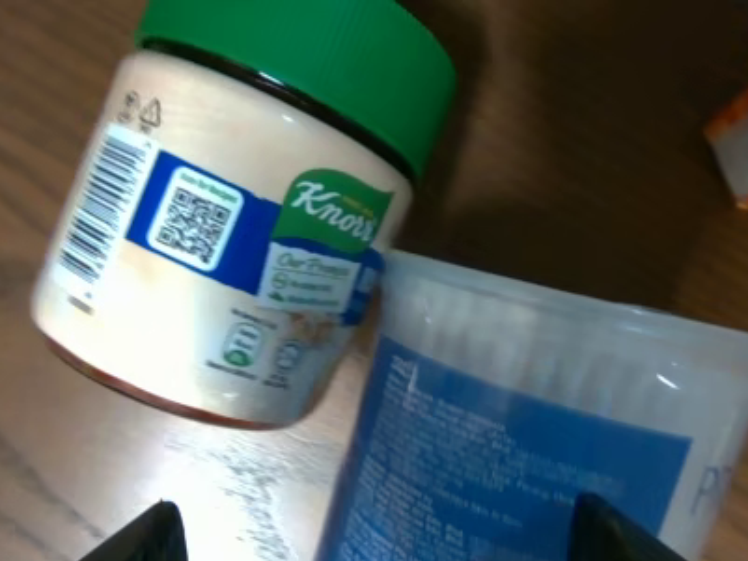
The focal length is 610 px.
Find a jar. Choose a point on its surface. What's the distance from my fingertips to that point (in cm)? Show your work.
Where the fingertips would meet: pixel (366, 555), depth ≈ 9.5 cm
Jar: pixel (275, 109), depth ≈ 10.4 cm
Forward = object depth - fingertip depth = 10.4 - 9.5 = 0.9 cm
Right of the fingertips ≈ -1.6 cm
Down from the fingertips ≈ -7.3 cm
Total distance = sqrt(forward^2 + right^2 + down^2) = sqrt(0.9^2 + (-1.6)^2 + (-7.3)^2) = 7.5 cm
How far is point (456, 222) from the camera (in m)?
0.169
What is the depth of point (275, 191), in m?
0.106
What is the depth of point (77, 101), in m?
0.168
